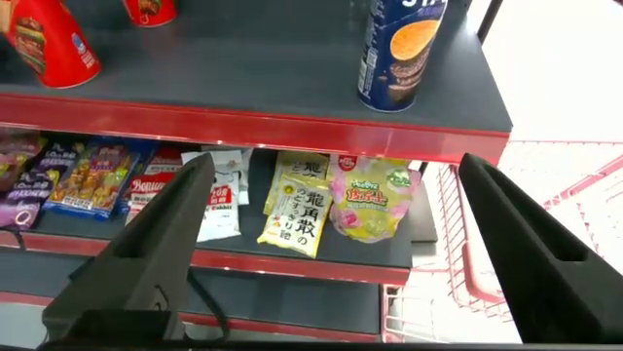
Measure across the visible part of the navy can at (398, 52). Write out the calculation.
Actual size ≈ 5.9 cm
Endpoints: (365, 47), (427, 58)
Size in pixels = sqrt((427 - 365)^2 + (58 - 47)^2) = 63 px
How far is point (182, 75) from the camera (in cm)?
38.3
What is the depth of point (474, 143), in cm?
34.5
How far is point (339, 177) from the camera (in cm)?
62.1
